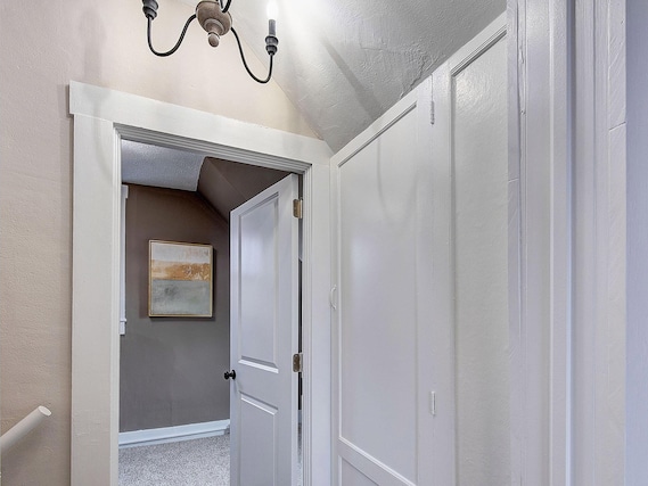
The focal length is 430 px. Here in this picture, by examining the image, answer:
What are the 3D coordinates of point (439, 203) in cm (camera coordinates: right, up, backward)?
(32, 11, -122)

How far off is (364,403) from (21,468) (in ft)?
3.62

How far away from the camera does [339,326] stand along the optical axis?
5.85ft

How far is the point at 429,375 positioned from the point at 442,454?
21cm

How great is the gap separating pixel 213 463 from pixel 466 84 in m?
3.26

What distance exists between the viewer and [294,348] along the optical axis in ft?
6.26

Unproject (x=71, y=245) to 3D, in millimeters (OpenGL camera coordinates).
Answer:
(-813, -7, -1378)

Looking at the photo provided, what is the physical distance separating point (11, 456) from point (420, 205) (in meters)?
1.43

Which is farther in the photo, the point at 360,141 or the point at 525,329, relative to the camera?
the point at 360,141

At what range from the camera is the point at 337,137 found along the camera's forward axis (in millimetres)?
1832

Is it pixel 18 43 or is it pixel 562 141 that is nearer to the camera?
pixel 562 141

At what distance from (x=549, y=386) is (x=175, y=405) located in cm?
391

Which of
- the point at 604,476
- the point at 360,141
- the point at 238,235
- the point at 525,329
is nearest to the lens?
the point at 604,476

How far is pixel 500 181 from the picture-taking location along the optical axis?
39.9 inches

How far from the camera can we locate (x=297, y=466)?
1913 millimetres

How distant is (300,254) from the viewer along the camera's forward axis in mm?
2108

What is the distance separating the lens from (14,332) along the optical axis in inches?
50.8

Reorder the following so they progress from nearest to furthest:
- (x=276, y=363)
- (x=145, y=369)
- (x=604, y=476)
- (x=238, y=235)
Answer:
(x=604, y=476) < (x=276, y=363) < (x=238, y=235) < (x=145, y=369)

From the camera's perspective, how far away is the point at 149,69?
61.5 inches

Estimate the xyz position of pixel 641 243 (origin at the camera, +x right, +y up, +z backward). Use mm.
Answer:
(337, 0, -462)

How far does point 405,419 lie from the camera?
4.46ft

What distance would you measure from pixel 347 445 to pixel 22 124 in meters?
1.60

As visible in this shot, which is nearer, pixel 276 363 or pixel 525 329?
pixel 525 329
